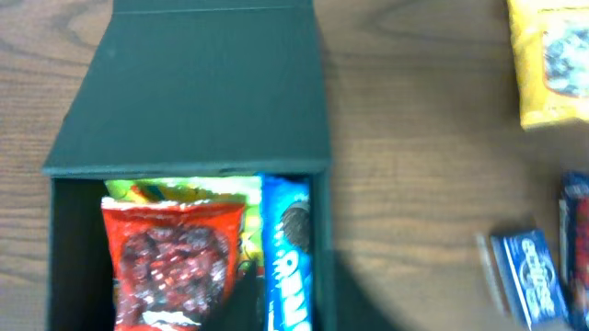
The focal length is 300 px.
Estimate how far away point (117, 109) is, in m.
0.231
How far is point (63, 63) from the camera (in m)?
0.295
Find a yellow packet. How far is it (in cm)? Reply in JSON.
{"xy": [548, 21], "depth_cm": 27.2}
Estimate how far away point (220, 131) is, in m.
0.219
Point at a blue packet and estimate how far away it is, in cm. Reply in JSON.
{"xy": [285, 193], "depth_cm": 23.9}
